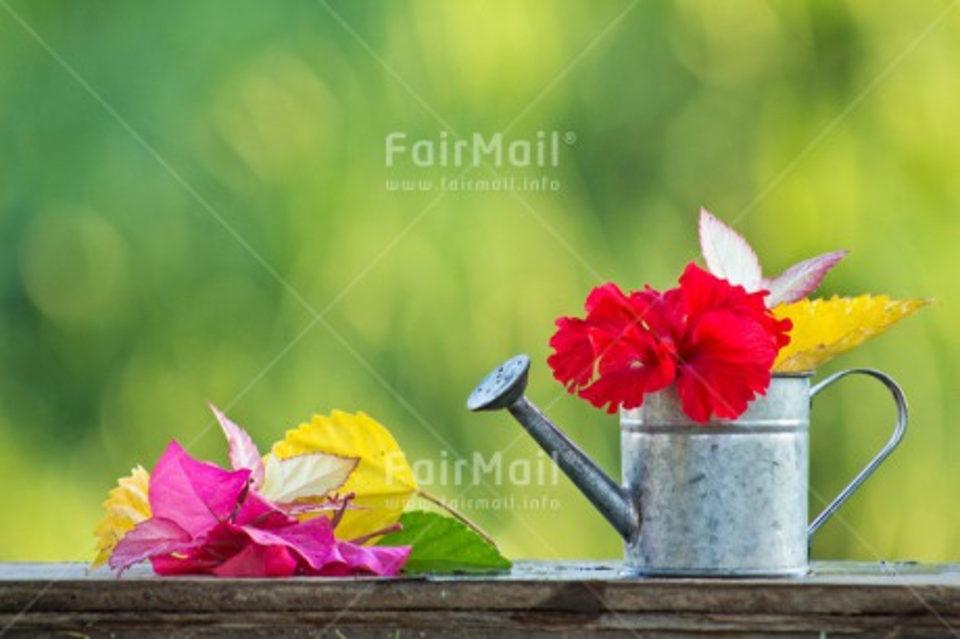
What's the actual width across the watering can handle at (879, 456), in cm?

3.7 centimeters.

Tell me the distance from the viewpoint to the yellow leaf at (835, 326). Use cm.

93.4 centimeters.

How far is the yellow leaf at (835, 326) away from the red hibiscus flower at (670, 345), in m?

0.066 meters.

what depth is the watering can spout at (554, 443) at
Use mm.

942 millimeters.

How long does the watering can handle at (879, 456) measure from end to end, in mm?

69 millimeters.

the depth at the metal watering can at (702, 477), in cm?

91.5 centimeters.

